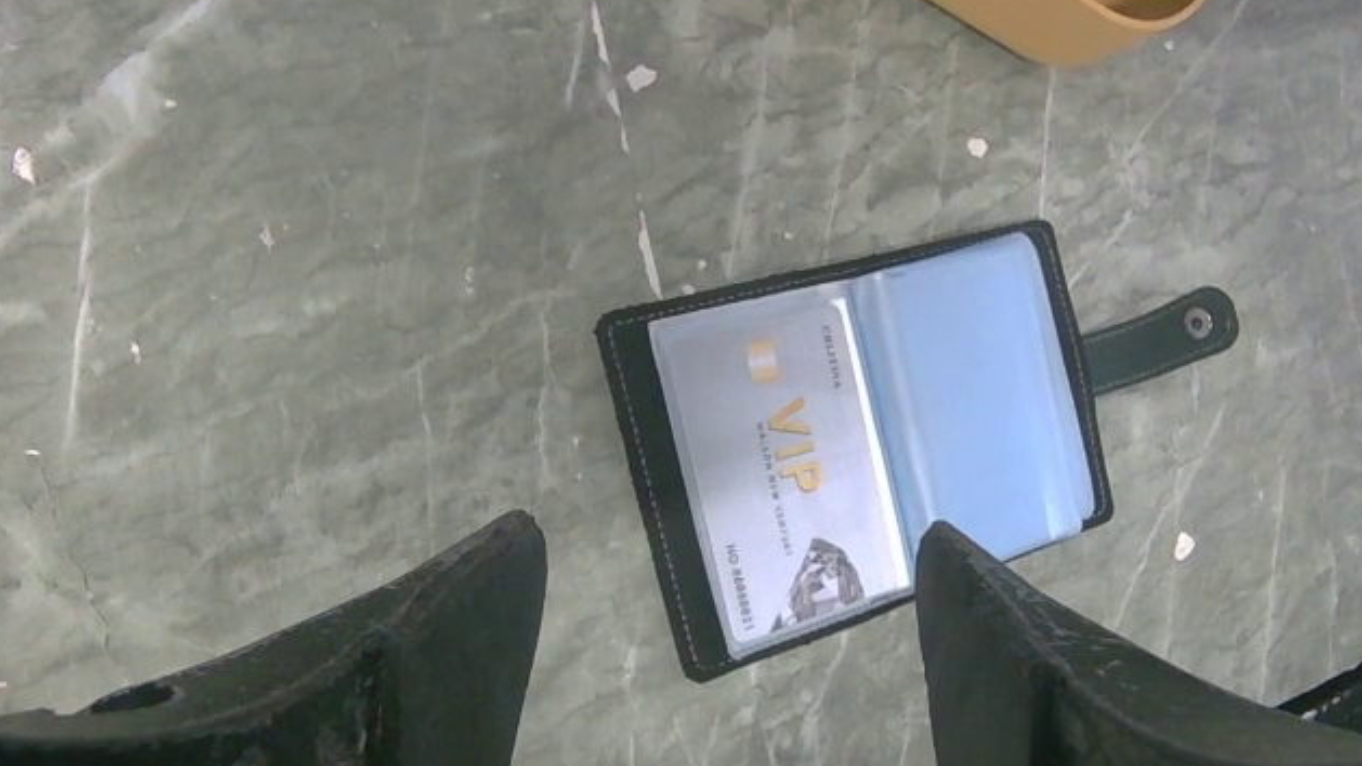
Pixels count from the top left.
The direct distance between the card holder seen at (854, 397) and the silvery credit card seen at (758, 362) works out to 31 mm.
